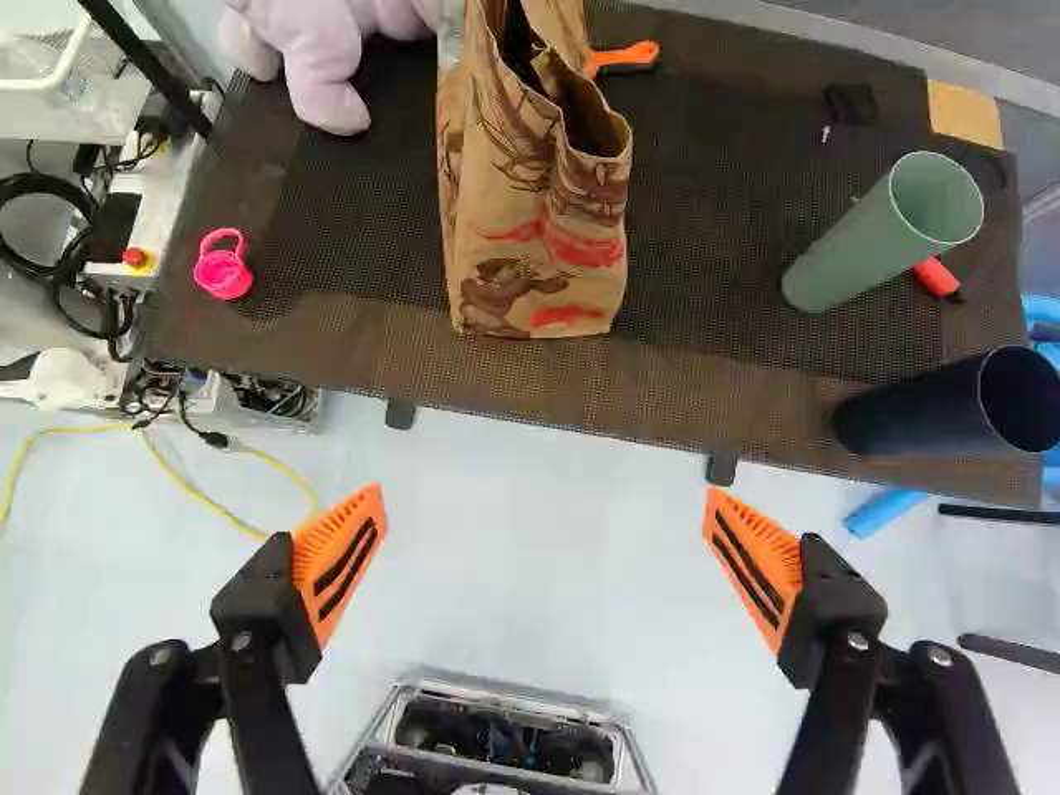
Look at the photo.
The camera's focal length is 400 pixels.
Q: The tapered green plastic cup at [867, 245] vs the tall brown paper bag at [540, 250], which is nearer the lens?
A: The tall brown paper bag is nearer the lens.
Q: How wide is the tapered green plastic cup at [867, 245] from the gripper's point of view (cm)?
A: That'd be about 8.2 cm.
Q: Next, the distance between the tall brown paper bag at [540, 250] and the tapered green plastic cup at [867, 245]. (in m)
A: I get 0.321 m.
